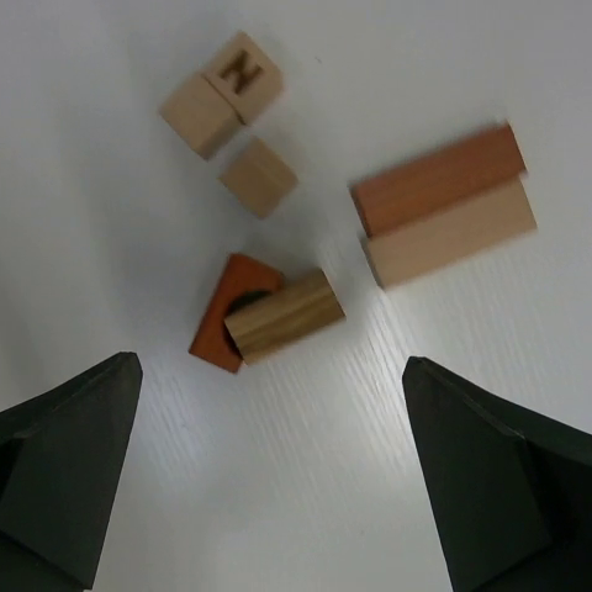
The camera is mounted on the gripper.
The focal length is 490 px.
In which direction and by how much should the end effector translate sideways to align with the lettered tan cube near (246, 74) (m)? 0.011 meters to the left.
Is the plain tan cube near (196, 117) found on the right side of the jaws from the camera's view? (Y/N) N.
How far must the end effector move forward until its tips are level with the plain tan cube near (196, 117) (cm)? 15.2 centimeters.
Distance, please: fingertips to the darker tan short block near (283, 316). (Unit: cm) 10.8 centimeters.
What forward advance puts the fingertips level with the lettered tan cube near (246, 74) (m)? 0.166 meters.
